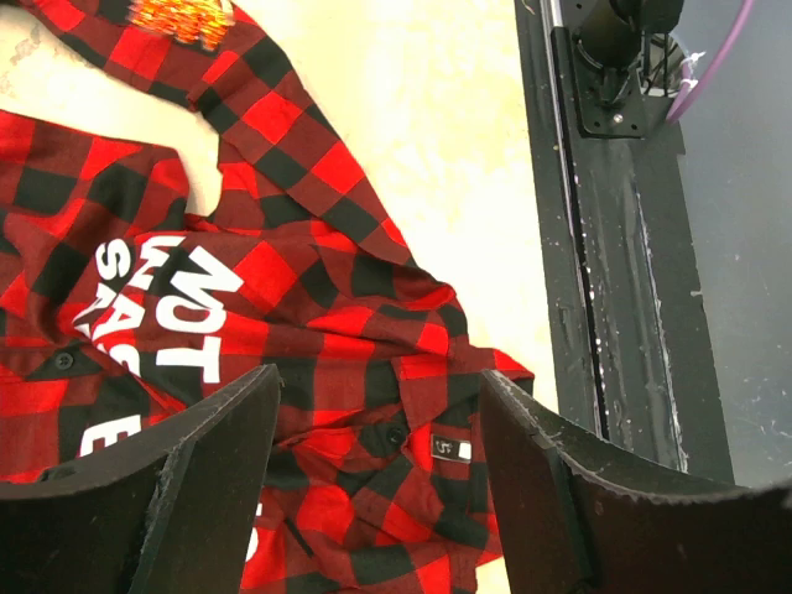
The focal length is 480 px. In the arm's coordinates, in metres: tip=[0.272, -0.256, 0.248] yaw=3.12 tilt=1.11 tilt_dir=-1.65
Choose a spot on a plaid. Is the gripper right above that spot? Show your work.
Plaid: at (139, 303)
Where the gripper would land: (354, 410)
Gap right in the image ≈ -0.131 m
Gap up in the image ≈ 0.057 m
Image right, in the arm's axes = (cos(yaw), sin(yaw)) = (cos(3.12), sin(3.12)) = (-1.000, 0.022)
Image up, in the arm's axes = (-sin(yaw), cos(yaw)) = (-0.022, -1.000)
Move = gap right * image right + gap up * image up = -0.131 * (-1.000, 0.022) + 0.057 * (-0.022, -1.000) = (0.130, -0.060) m
Target = tip + move = (0.272, -0.256) + (0.130, -0.060) = (0.402, -0.316) m
Length of the move = sqrt(0.130^2 + (-0.060)^2) = 0.143 m
Lined up (within 0.02 m)? 0.143 >= 0.02, so no
